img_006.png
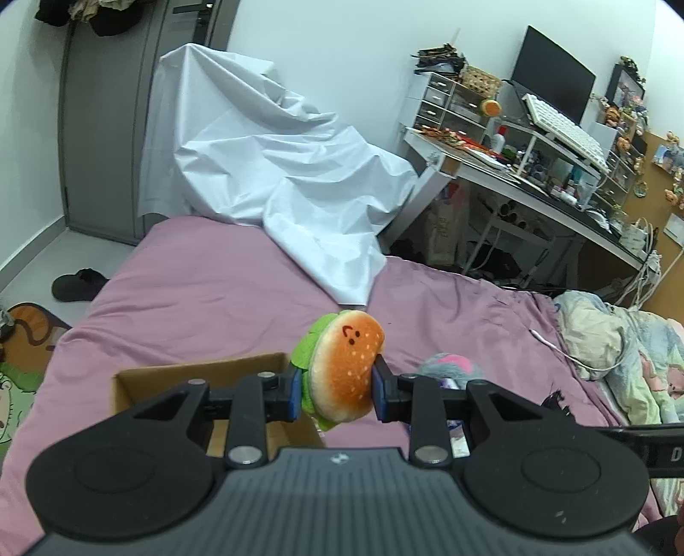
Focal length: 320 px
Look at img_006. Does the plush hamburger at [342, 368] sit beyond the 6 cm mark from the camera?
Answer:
yes
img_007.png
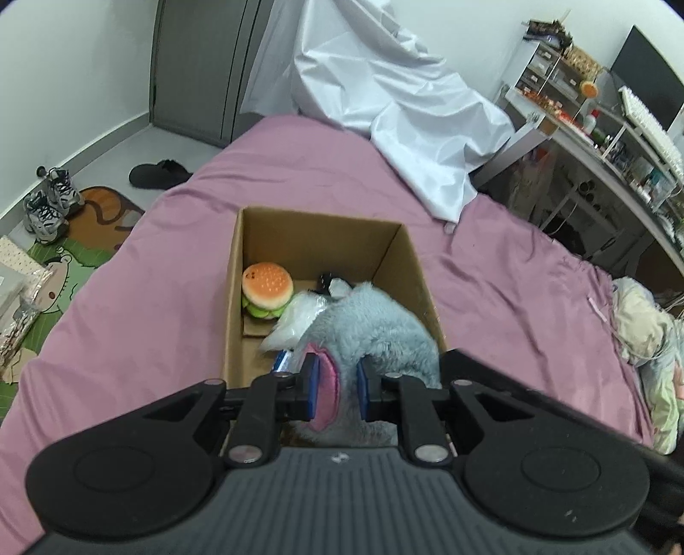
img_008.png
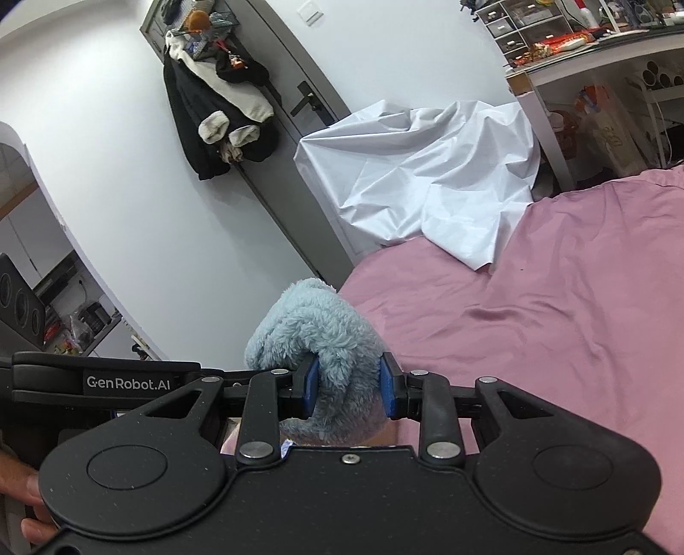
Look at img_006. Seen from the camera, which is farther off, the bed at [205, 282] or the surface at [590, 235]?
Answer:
the surface at [590, 235]
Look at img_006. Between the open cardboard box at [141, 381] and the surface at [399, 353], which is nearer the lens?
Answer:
the open cardboard box at [141, 381]
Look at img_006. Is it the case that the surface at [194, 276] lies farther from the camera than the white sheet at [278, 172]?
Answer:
no
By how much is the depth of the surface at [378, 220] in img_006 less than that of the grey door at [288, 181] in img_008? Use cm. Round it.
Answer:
78 cm
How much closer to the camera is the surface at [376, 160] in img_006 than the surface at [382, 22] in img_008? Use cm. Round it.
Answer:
11 cm
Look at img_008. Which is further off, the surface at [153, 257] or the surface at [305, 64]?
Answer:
the surface at [153, 257]
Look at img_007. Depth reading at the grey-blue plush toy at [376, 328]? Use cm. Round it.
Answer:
about 14 cm
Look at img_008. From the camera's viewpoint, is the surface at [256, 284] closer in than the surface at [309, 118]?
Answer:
no
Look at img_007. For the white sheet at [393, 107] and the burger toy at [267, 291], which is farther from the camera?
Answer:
the white sheet
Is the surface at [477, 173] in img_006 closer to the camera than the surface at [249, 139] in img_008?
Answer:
yes
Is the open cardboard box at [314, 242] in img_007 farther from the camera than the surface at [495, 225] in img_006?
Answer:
no
